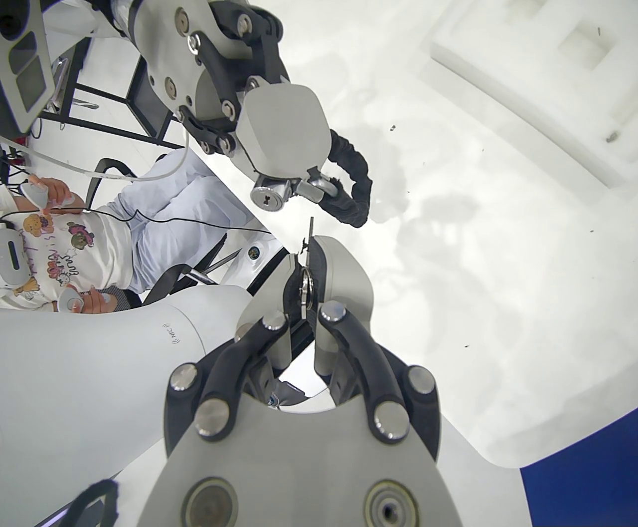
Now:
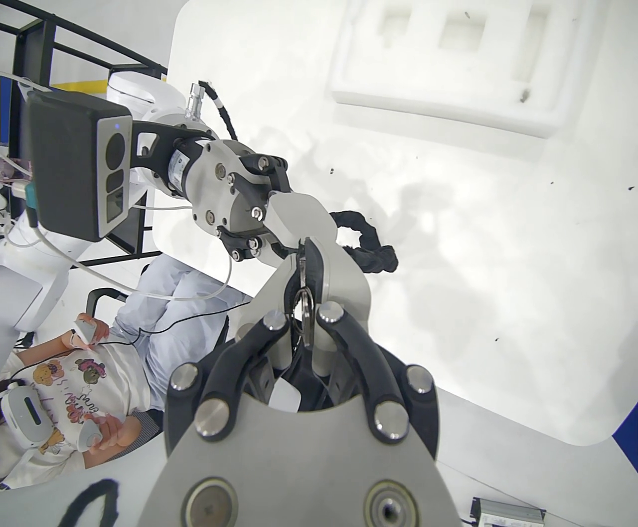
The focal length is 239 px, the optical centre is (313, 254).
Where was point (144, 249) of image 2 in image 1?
[166, 138]
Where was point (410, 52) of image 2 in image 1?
[528, 39]
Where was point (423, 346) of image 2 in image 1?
[402, 326]
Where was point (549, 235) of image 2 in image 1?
[564, 277]
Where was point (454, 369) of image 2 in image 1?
[419, 356]
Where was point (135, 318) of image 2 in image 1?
[138, 201]
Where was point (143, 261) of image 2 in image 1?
[161, 149]
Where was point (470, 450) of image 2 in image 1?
hidden
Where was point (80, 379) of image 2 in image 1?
[68, 240]
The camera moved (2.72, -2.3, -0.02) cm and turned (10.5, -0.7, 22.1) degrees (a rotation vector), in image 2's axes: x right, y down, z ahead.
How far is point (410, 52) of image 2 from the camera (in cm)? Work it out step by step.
Same point in image 1: (528, 39)
Lens distortion: too large to triangulate
Depth ≈ 30.4 cm
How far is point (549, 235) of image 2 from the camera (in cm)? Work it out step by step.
Same point in image 1: (564, 277)
Lens distortion: too large to triangulate
Depth ≈ 29.5 cm
